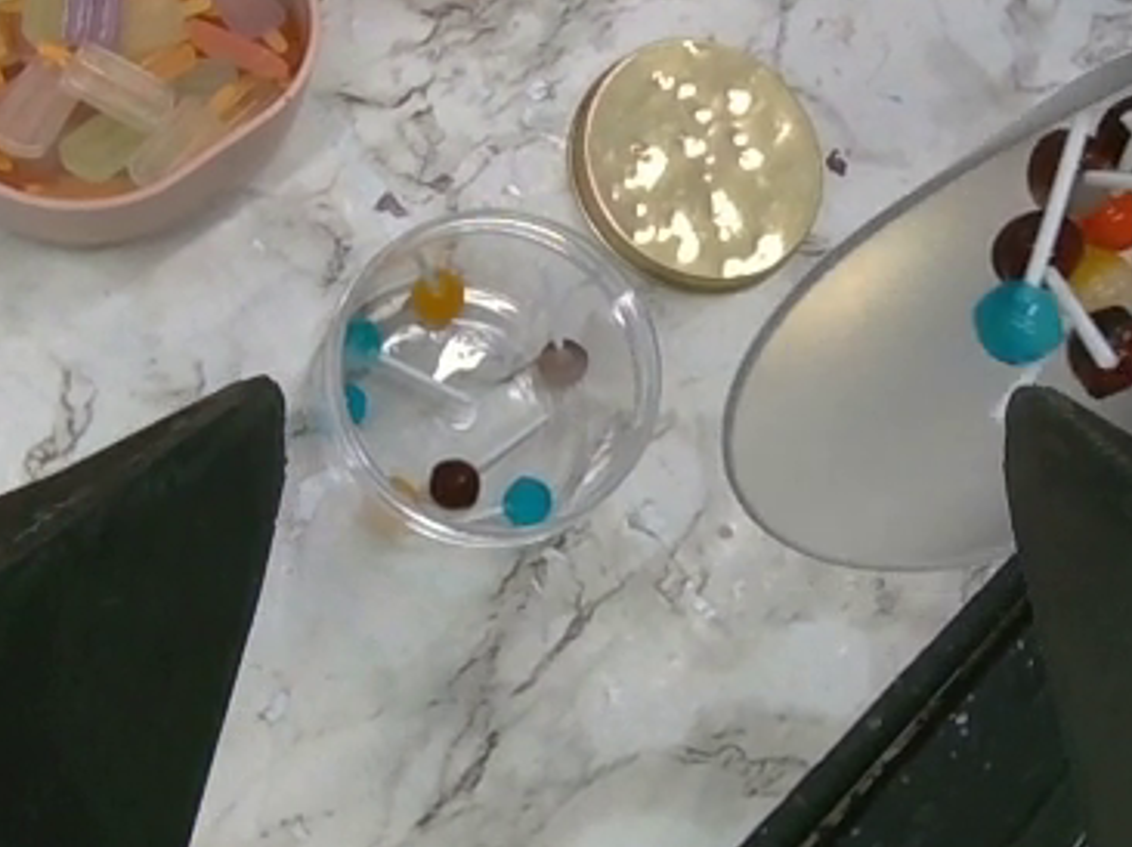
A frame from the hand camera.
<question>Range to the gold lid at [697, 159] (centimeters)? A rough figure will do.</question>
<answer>39 centimeters.</answer>
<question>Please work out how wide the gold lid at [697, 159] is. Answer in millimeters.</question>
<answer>82 millimeters.</answer>
